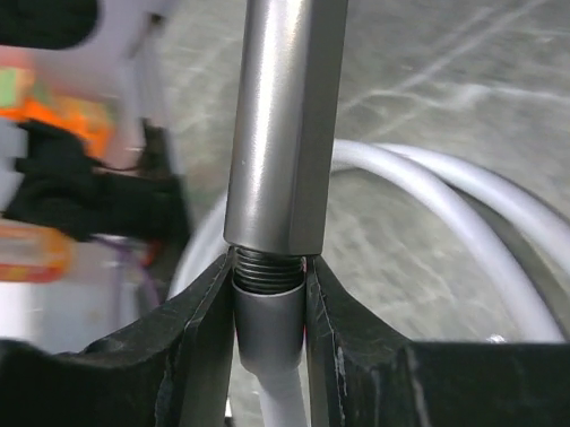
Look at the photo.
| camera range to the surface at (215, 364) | 9.7 cm |
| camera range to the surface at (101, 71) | 65.0 cm |
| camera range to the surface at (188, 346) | 7.5 cm |
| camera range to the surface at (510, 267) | 18.4 cm |
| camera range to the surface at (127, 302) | 50.3 cm |
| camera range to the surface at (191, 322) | 8.7 cm |
